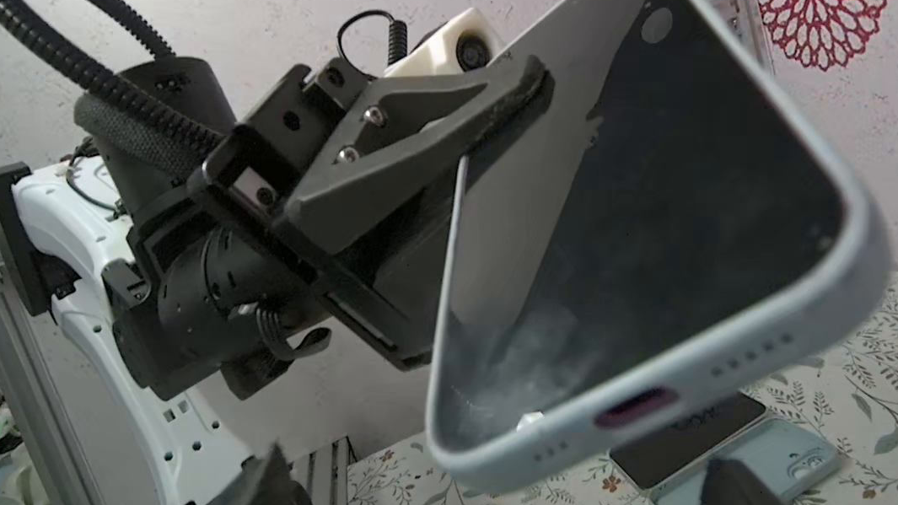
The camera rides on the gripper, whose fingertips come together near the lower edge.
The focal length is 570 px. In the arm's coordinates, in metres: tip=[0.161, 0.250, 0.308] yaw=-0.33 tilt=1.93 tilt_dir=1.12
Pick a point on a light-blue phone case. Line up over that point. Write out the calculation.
Light-blue phone case: at (747, 369)
Where the gripper would land: (501, 495)
Offset right in the image ≈ 0.037 m
Offset up in the image ≈ -0.024 m, after correcting for the viewing angle (in raw pixels, the point is above the landing spot)
Image right, in the arm's axes = (cos(yaw), sin(yaw)) = (cos(-0.33), sin(-0.33)) = (0.946, -0.324)
Image up, in the arm's axes = (-sin(yaw), cos(yaw)) = (0.324, 0.946)
Move = offset right · image right + offset up · image up = 0.037 · (0.946, -0.324) + (-0.024) · (0.324, 0.946) = (0.027, -0.035) m
Target = tip + move = (0.161, 0.250) + (0.027, -0.035) = (0.188, 0.215) m
Length of the move = √(0.027² + (-0.035)²) = 0.044 m
Already lined up (within 0.02 m)? 0.044 ≥ 0.02, so no
